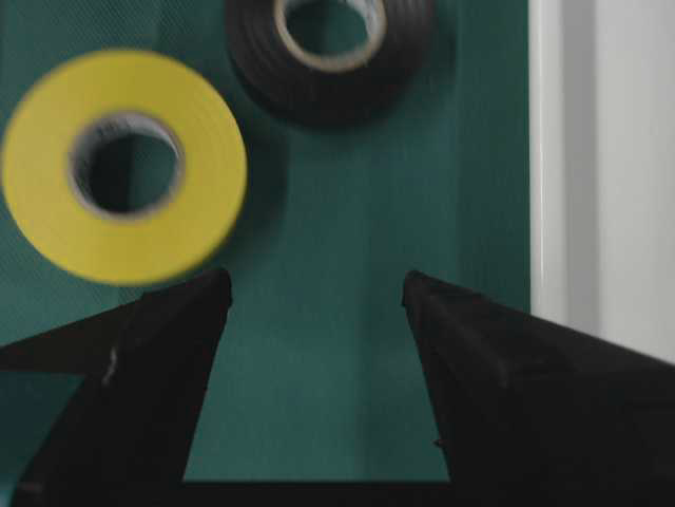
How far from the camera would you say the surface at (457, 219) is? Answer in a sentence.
The surface at (457, 219) has a depth from the camera of 0.243 m.
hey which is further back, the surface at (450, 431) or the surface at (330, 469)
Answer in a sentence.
Between the surface at (450, 431) and the surface at (330, 469), the one lying at greater depth is the surface at (330, 469).
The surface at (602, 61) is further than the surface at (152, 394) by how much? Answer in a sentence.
Relative to the surface at (152, 394), the surface at (602, 61) is further back by 0.152 m.
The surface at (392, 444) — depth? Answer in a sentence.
The camera is separated from the surface at (392, 444) by 0.233 m.
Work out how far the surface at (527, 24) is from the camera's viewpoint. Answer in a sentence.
The depth of the surface at (527, 24) is 0.213 m.
